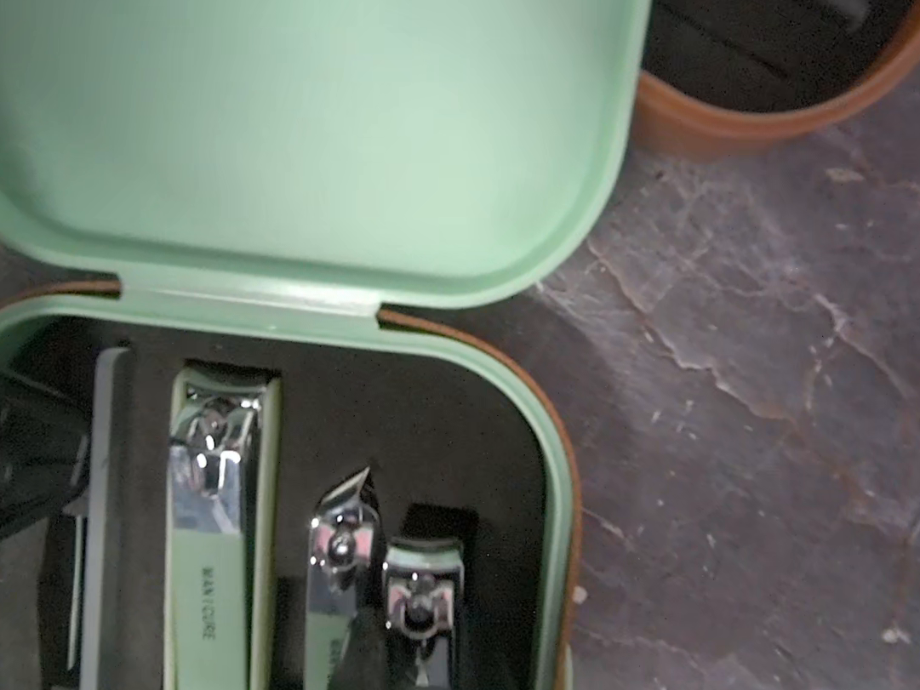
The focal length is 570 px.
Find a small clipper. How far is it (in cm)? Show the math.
Location: (214, 447)
Edge pixels: (168, 591), (249, 595)
Apparent size = sqrt((249 - 168)^2 + (595 - 591)^2) = 81 px
Real size ≈ 1.5 cm
Depth = focal length * real size / apparent size = 570 * 1.5 / 81 = 10.6 cm
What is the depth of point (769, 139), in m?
0.08
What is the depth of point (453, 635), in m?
0.09
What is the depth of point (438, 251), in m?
0.09
